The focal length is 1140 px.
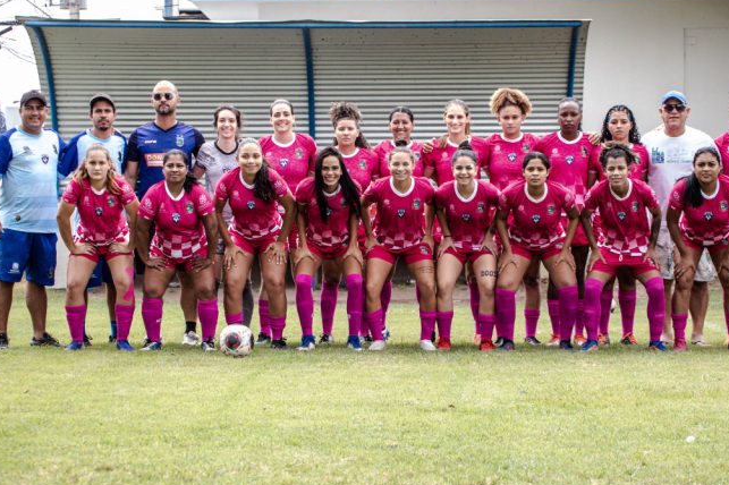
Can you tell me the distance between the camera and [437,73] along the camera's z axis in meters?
14.9

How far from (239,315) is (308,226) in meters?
0.92

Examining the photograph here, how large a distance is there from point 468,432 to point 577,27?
371 inches

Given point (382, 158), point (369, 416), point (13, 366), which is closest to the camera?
point (369, 416)

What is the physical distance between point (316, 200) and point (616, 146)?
2.46m

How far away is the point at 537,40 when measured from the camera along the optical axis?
14.4 metres

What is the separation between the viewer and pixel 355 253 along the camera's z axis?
9262 millimetres

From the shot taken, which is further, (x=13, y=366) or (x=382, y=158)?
(x=382, y=158)

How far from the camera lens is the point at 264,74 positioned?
1493 centimetres

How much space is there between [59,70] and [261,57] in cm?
260

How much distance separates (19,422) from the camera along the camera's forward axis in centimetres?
580

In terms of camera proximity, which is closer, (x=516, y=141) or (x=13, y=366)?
(x=13, y=366)

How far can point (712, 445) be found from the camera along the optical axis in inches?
204

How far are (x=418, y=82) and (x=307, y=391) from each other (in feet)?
28.6

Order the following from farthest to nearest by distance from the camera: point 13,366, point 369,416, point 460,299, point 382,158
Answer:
point 460,299, point 382,158, point 13,366, point 369,416

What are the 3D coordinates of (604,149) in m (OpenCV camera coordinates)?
(2.02, -0.79, 9.50)

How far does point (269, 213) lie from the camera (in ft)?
30.2

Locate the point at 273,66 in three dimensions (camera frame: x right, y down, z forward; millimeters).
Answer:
(-1189, -2313, 14917)

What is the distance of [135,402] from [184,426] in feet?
2.58

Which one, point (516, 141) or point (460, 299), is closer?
point (516, 141)

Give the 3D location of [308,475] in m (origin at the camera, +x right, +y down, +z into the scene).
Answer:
(-0.23, 0.95, 4.70)

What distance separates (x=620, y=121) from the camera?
9.47 metres

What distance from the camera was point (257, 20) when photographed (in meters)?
15.7
